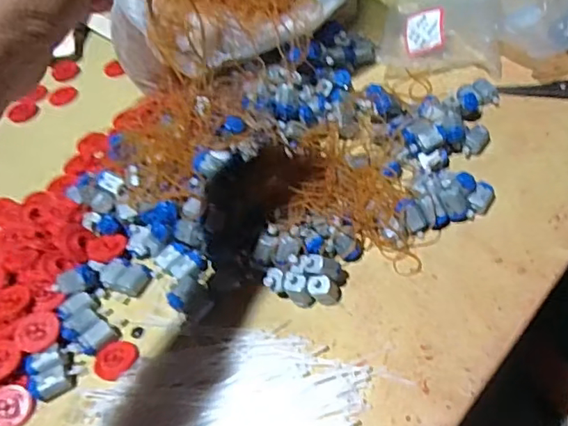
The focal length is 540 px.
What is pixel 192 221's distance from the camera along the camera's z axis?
0.484 meters

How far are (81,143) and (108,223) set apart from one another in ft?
0.512

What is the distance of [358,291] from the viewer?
0.448 m

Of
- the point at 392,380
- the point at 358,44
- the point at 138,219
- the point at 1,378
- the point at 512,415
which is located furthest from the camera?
the point at 512,415

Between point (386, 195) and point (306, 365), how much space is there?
168 millimetres

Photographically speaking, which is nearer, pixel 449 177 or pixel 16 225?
pixel 449 177

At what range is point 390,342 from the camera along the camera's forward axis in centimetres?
41.2

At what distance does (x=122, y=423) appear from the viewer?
1.386 ft

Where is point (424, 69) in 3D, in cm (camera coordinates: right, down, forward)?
(15.9, -16.3, 59.5)

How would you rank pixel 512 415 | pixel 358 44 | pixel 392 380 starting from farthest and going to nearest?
pixel 512 415 > pixel 358 44 > pixel 392 380

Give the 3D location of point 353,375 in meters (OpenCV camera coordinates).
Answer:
(0.053, 0.121, 0.401)

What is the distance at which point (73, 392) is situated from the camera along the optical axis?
453 millimetres

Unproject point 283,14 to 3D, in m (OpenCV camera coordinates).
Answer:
(0.002, -0.195, 0.539)

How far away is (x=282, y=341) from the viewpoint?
0.436 metres

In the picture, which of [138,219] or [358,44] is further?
[358,44]

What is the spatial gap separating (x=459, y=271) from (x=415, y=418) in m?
0.127

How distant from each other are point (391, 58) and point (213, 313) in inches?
13.83

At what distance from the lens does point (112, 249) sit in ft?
1.697

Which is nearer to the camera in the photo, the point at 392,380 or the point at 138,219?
the point at 392,380

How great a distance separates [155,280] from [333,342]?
17.3cm

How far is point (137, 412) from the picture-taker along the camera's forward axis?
16.73 inches

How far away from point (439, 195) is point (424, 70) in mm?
205

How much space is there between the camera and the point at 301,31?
0.538m
